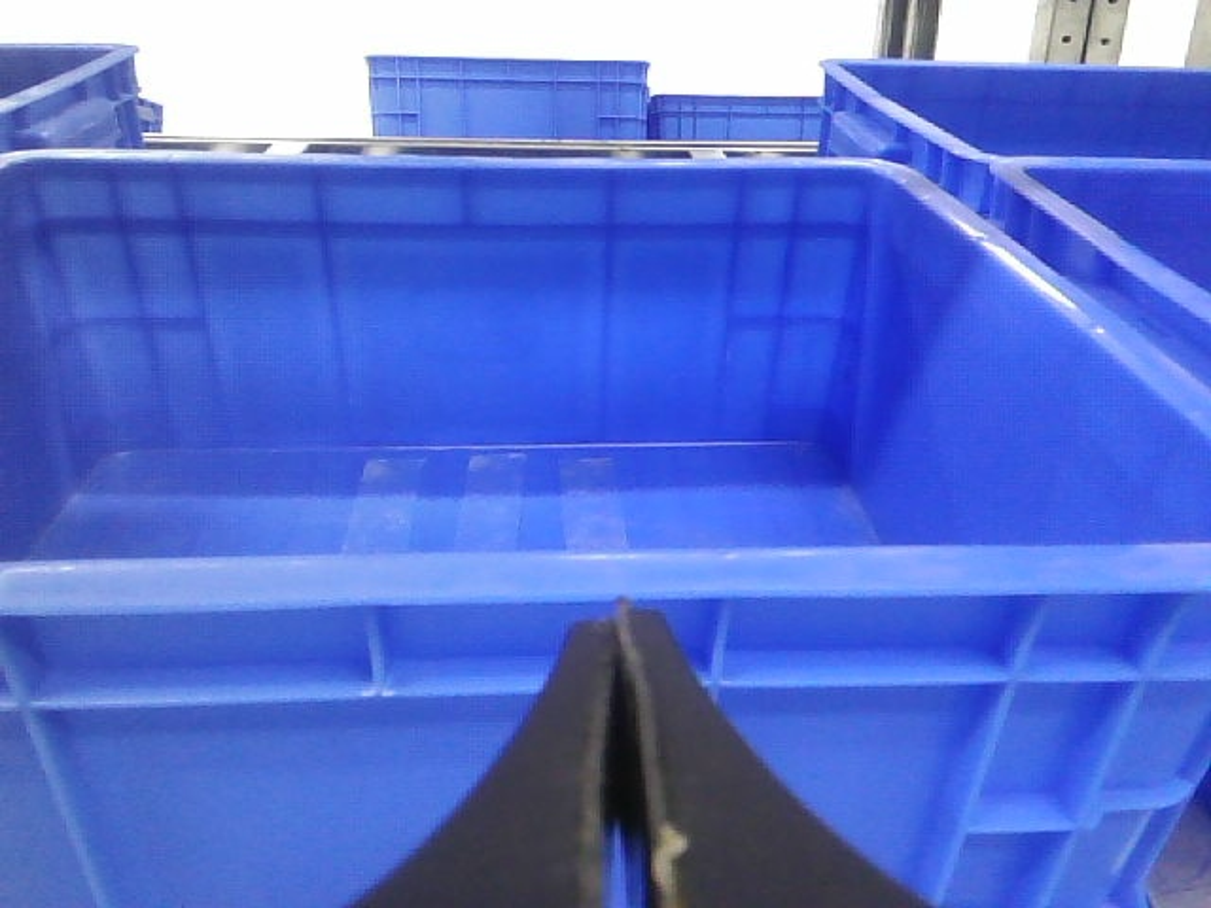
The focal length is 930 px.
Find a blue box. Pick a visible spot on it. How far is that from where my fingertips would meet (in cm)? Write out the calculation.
Where the fingertips would meet: pixel (623, 687), depth ≈ 11.7 cm
Blue box: pixel (422, 95), depth ≈ 147.8 cm
Ahead = object depth − fingertip depth = 147.8 − 11.7 = 136.1 cm
Right of the fingertips ≈ -28.2 cm
Down from the fingertips ≈ -56.4 cm
Total distance = √(ahead² + right² + down²) = √(136.1² + (-28.2)² + (-56.4)²) = 150.0 cm
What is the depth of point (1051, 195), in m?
0.428
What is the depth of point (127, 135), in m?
0.703
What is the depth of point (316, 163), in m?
0.440
